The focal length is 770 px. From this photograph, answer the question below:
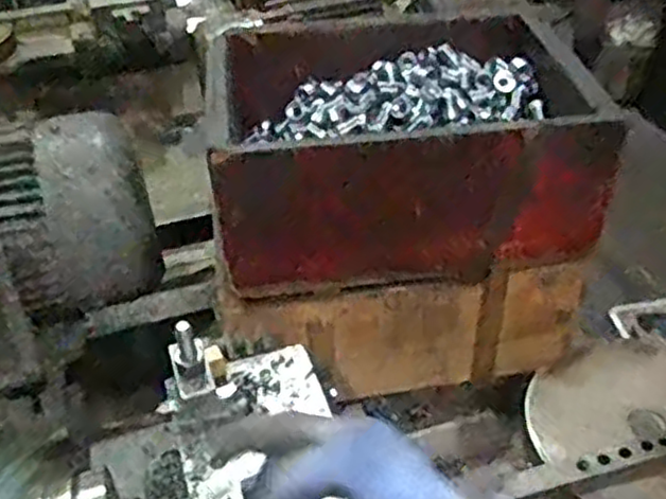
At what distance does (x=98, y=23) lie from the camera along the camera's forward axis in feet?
4.03

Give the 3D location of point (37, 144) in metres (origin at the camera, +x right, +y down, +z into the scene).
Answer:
(-0.271, -0.096, 0.709)

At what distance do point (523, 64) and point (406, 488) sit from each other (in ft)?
1.77

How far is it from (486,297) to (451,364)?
9.1 centimetres

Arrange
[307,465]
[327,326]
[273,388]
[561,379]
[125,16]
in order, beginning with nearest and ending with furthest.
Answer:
[307,465] < [273,388] < [561,379] < [327,326] < [125,16]

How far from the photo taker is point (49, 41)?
4.199ft

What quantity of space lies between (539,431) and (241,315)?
28.3 centimetres

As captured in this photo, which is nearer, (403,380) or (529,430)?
(529,430)

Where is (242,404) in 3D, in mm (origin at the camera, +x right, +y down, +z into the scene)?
(-67, 115, 571)

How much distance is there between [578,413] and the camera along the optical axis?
631 millimetres

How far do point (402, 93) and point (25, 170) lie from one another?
0.36 meters

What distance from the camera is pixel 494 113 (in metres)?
0.76

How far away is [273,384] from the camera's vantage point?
1.932ft

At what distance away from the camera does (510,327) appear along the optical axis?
2.568 ft

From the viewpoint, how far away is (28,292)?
687 millimetres

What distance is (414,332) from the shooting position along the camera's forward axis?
2.519ft

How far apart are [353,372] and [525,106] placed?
316 mm

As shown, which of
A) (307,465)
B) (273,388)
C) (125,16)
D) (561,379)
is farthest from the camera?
(125,16)

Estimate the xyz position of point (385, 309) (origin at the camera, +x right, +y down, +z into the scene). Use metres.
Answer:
(0.051, 0.059, 0.747)

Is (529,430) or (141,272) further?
(141,272)

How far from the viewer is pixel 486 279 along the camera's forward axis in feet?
2.43

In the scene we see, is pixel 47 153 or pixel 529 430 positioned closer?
pixel 529 430

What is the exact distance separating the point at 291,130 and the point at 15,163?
0.27 metres
